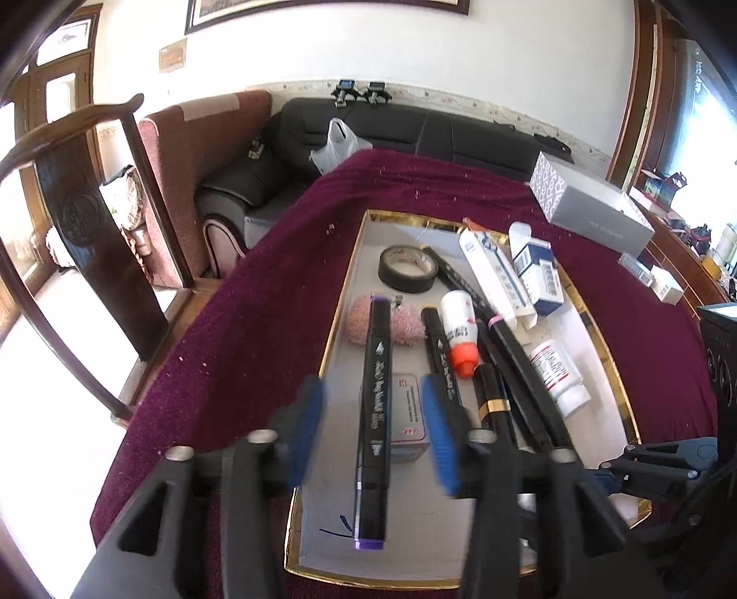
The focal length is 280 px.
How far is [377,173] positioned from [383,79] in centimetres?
131.7

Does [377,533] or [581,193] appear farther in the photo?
[581,193]

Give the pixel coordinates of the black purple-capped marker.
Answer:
[374,414]

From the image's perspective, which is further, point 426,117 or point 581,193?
point 426,117

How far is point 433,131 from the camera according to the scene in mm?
1226

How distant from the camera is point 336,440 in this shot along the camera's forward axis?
0.159 metres

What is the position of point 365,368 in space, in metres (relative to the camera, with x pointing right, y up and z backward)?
(-0.002, -0.029, -0.143)

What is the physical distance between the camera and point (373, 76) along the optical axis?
1217 mm

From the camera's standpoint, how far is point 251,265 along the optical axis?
0.856ft

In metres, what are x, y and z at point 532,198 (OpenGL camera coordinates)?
(0.374, 0.261, -0.535)

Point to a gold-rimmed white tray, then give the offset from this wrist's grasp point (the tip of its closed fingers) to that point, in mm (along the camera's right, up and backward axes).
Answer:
(345,296), offset (-17, 46, -75)

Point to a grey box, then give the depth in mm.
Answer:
(589, 209), 404 mm

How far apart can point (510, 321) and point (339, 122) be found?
121.8cm

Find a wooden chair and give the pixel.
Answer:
(82,221)

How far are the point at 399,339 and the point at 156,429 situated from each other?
186 millimetres

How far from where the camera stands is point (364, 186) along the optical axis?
437 mm

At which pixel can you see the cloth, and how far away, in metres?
(258, 323), 0.213 metres

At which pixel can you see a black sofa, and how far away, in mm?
(415, 134), 1241 mm

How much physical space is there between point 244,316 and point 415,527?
196 mm

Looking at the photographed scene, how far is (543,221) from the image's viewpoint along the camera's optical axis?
0.464 meters

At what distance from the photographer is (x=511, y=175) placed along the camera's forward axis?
128.7cm

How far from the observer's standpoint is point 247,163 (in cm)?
116.1
